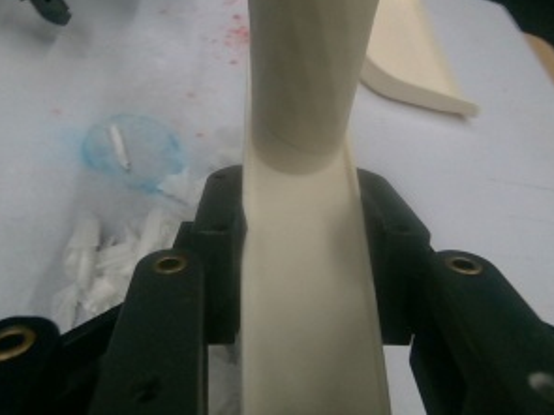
the faint blue stain measured width: 4.7 cm
